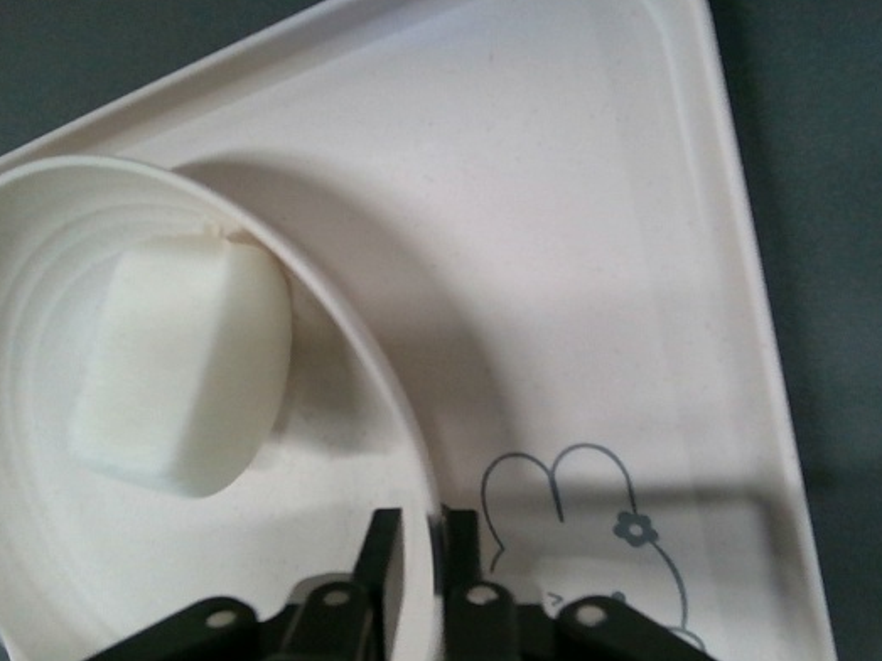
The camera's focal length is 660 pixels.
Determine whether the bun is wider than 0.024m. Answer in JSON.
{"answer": true}
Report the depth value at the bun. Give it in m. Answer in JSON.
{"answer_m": 0.147}
